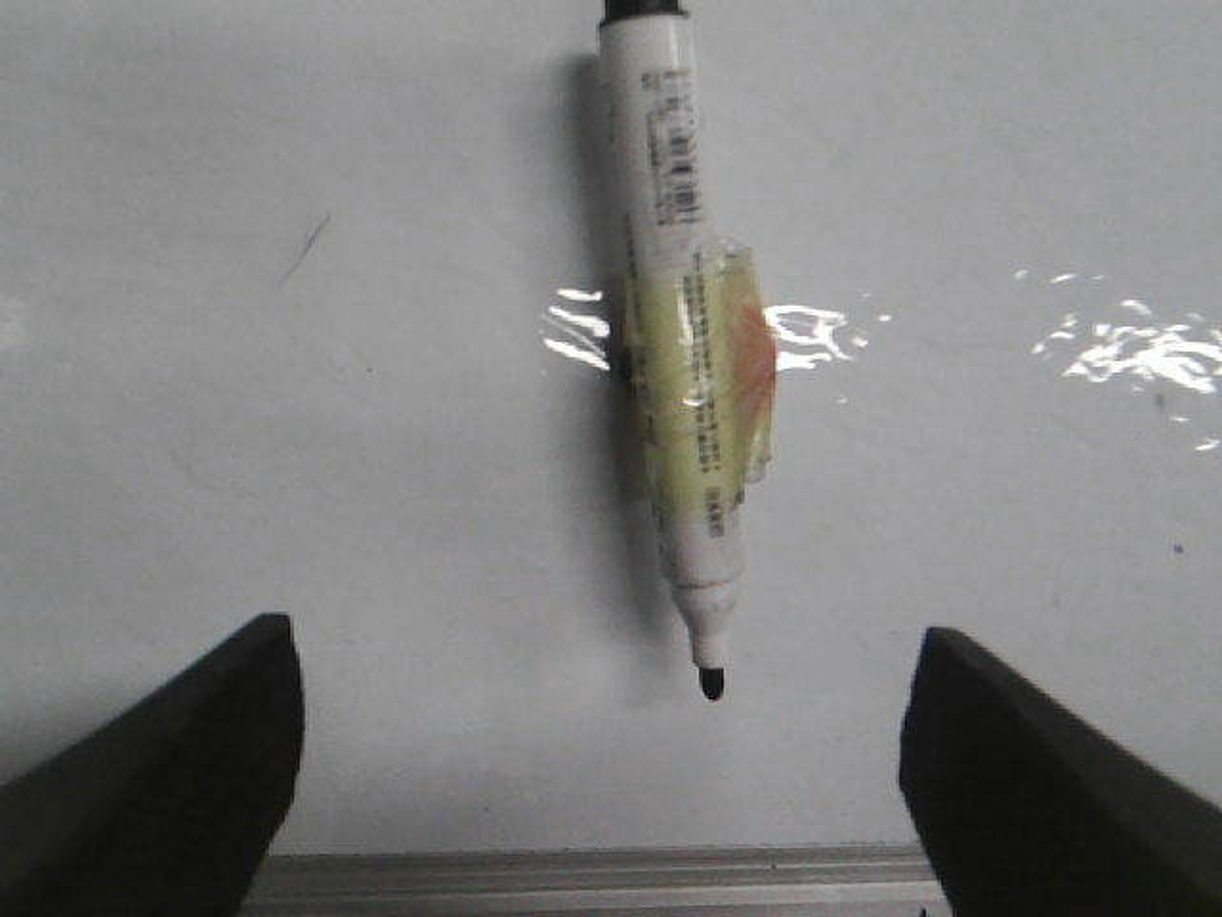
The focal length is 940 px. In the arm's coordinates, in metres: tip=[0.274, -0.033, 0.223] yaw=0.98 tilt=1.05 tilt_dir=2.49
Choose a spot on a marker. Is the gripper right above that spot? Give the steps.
Marker: pixel (701, 352)
Where the gripper would land: (526, 900)
Gap right in the image ≈ 0.017 m
Gap up in the image ≈ 0.068 m
Image right, in the arm's axes = (cos(yaw), sin(yaw)) = (cos(0.98), sin(0.98)) = (0.557, 0.830)
Image up, in the arm's axes = (-sin(yaw), cos(yaw)) = (-0.830, 0.557)
Move = gap right · image right + gap up · image up = 0.017 · (0.557, 0.830) + 0.068 · (-0.830, 0.557) = (-0.047, 0.052) m
New position = tip + move = (0.274, -0.033) + (-0.047, 0.052) = (0.227, 0.019) m
Distance to move = √((-0.047)² + 0.052²) = 0.070 m
Lined up (within 0.02 m)? 0.070 ≥ 0.02, so no
